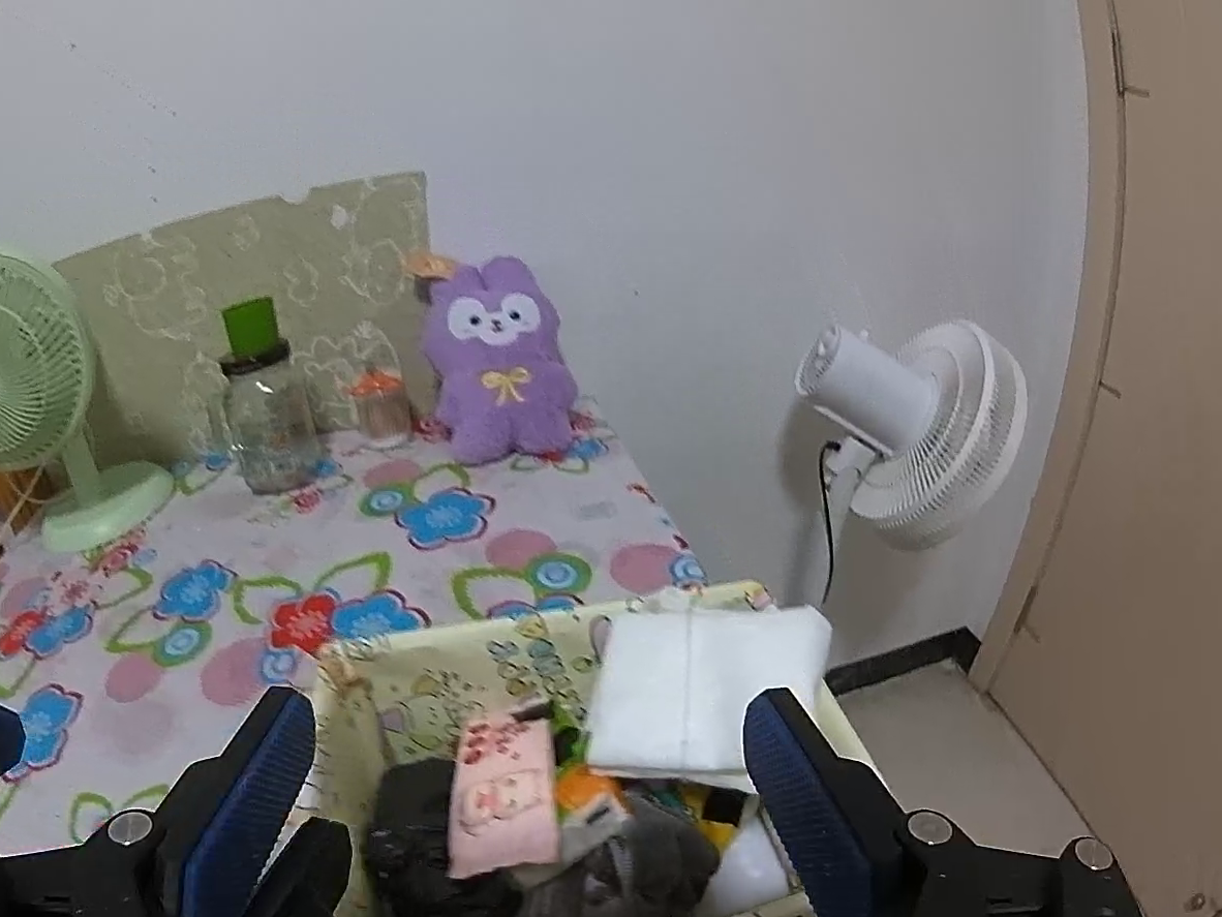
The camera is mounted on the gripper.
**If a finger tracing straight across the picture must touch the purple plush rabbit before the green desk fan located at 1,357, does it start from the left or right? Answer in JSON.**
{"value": "right"}

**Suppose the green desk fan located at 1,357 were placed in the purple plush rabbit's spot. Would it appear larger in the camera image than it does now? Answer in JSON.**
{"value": "no"}

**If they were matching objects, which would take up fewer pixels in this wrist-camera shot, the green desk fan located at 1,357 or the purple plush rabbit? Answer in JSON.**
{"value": "the purple plush rabbit"}

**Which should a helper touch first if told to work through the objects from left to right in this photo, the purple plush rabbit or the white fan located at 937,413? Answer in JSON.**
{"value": "the purple plush rabbit"}

